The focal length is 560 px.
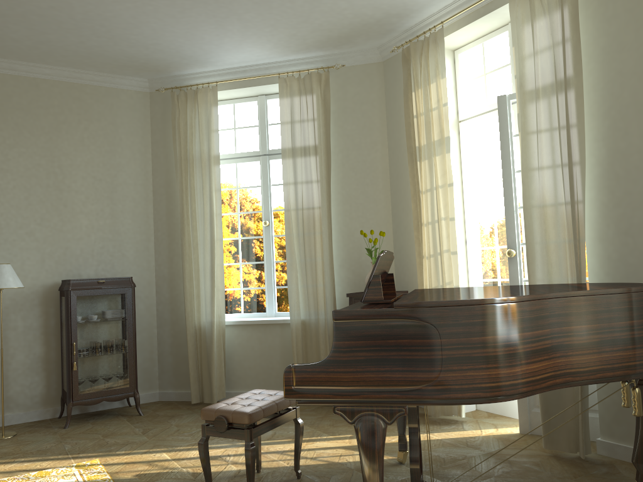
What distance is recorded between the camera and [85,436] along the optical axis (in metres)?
4.87

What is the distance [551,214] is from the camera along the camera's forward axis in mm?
3932

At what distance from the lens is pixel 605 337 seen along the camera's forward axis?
271 centimetres

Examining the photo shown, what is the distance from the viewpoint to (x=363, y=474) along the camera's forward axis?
2472 mm

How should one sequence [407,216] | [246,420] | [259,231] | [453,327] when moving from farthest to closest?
1. [259,231]
2. [407,216]
3. [246,420]
4. [453,327]

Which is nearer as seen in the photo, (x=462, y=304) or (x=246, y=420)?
(x=462, y=304)

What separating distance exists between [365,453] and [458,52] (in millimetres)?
4090

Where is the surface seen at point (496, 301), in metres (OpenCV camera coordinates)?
(0.77, 0.27, 2.44)

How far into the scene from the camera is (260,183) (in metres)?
6.37

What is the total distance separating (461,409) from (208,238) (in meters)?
3.05

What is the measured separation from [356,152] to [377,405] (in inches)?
146

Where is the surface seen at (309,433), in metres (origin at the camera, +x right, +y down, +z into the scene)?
(-0.10, 1.60, 4.64)

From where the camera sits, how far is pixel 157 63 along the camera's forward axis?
5838 millimetres

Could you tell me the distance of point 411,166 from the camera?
5.16 meters

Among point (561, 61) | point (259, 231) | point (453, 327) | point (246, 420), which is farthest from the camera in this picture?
point (259, 231)

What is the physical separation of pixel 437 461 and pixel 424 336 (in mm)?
1799

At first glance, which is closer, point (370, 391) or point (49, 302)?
point (370, 391)

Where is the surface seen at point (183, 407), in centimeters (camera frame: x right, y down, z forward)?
(-145, 174, 582)

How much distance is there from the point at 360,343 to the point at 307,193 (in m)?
3.39

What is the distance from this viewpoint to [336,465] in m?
3.84

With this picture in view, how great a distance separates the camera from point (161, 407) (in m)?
5.87

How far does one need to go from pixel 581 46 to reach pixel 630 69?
0.34 meters
